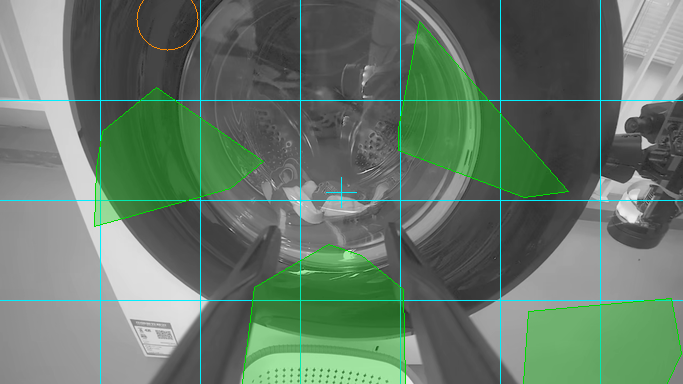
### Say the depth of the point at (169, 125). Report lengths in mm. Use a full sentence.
Along the camera's viewing axis, the point at (169, 125) is 267 mm out.

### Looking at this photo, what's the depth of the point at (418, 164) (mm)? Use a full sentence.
The distance between the lens and the point at (418, 164) is 347 mm.

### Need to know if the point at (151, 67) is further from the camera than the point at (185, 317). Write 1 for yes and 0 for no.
0

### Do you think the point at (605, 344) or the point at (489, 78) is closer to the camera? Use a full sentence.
Of the point at (605, 344) and the point at (489, 78), nearest the camera position is the point at (489, 78).

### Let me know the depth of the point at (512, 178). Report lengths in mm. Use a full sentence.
Seen from the camera, the point at (512, 178) lies at a depth of 272 mm.

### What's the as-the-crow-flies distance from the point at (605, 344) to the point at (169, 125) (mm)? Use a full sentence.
The Euclidean distance from the point at (605, 344) to the point at (169, 125) measures 1072 mm.

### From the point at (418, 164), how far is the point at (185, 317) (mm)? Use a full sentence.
As the crow flies, the point at (418, 164) to the point at (185, 317) is 429 mm.

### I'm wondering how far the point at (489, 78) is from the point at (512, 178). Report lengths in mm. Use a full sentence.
The distance separating the point at (512, 178) and the point at (489, 78) is roughly 105 mm.

